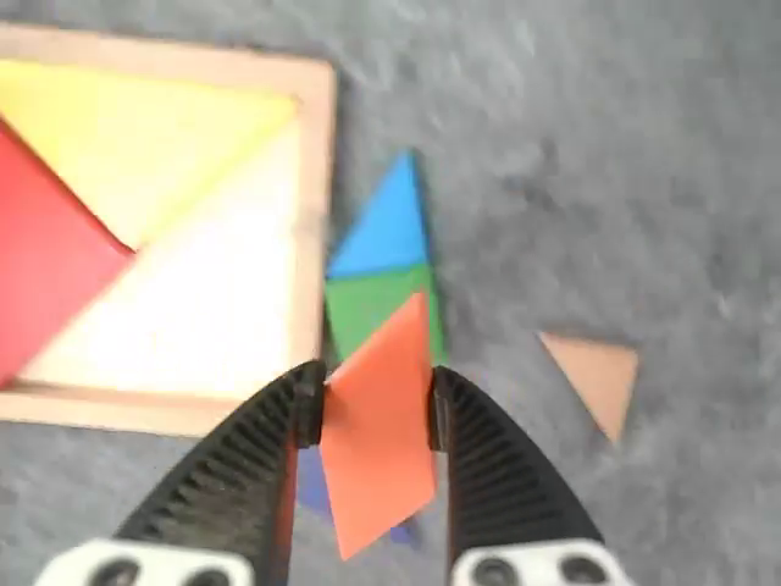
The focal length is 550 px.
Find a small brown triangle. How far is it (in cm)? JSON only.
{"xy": [598, 377], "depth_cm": 18.8}
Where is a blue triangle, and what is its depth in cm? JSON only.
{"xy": [383, 226], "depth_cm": 17.0}
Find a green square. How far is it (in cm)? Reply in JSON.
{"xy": [366, 310], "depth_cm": 17.5}
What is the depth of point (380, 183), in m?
0.173
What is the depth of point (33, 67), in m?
0.158
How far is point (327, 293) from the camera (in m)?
0.174
